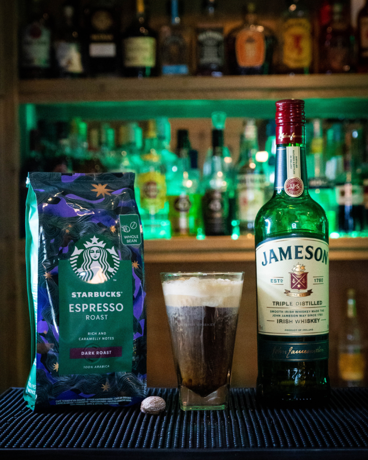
Question: Work out how far the spot at (45, 98) is from the camera's viewpoint. Give it in meters. Number only.
Answer: 0.952

Question: distance camera the starbucks coffee bag
Give it in meters. Number only.
Answer: 0.663

Question: Depth order question: does the spot at (352, 47) come after the dark roast label at (94, 310) going away from the camera? True or false?
Answer: True.

